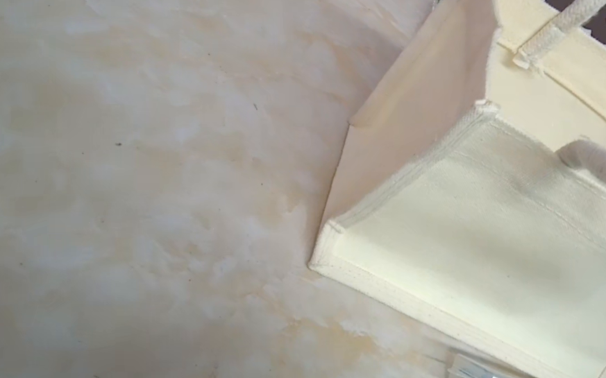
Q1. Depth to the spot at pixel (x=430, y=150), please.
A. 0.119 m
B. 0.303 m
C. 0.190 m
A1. C

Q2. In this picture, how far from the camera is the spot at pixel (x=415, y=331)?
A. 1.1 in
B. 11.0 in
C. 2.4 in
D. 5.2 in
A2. B

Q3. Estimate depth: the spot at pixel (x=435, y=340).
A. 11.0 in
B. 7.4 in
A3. A

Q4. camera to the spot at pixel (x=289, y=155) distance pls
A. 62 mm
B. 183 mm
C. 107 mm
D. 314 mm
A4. D

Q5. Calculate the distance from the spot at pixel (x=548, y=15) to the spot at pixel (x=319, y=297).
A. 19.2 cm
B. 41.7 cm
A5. A

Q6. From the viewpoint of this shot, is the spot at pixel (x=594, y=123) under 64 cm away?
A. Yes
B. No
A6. A

